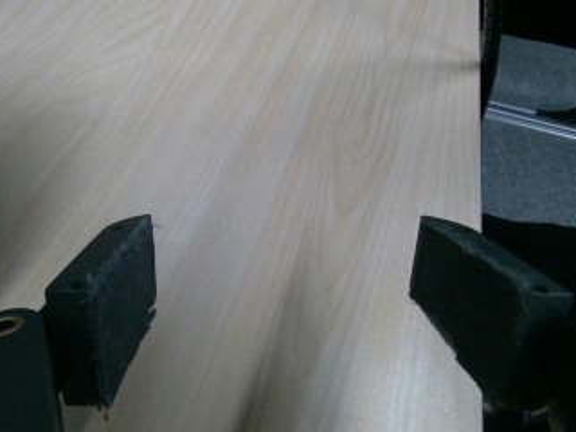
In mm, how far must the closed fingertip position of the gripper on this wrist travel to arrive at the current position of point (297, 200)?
95

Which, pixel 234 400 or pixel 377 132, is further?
pixel 377 132

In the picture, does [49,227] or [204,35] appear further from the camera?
[204,35]

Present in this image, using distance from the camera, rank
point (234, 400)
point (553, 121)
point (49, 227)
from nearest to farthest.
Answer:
1. point (234, 400)
2. point (49, 227)
3. point (553, 121)

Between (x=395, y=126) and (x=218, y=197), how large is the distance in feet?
0.396

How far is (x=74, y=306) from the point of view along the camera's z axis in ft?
0.212

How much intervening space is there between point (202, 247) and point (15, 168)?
11.6 centimetres

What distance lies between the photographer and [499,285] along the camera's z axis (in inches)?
3.00

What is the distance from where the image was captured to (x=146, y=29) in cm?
28.4

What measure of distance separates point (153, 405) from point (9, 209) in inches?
4.87

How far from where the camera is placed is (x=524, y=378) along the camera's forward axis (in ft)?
0.242

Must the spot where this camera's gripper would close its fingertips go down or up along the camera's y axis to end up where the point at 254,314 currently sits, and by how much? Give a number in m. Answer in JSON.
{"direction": "down", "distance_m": 0.035}

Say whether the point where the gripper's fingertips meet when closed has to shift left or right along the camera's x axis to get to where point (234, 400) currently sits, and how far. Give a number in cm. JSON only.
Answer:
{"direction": "left", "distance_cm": 1.9}

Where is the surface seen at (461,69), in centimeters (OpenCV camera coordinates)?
(12.3, -10.5, 29.3)

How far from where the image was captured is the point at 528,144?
1237mm

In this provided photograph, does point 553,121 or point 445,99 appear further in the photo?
point 553,121

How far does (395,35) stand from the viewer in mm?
311

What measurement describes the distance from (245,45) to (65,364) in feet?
0.869

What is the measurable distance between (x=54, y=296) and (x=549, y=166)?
138.6cm

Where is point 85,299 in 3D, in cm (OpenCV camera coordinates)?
(-3.5, 1.5, 6.5)

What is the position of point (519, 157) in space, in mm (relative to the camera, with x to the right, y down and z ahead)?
(669, -171, 1204)

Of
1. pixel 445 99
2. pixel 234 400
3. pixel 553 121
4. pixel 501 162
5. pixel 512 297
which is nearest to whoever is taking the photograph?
pixel 512 297

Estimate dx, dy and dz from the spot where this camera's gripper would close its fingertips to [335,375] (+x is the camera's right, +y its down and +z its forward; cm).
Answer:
(2.0, 5.7, 4.6)

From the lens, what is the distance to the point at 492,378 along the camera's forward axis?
0.077m

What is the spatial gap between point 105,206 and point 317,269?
0.111 m

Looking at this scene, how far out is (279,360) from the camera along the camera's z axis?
0.160m

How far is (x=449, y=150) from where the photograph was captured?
0.242 meters
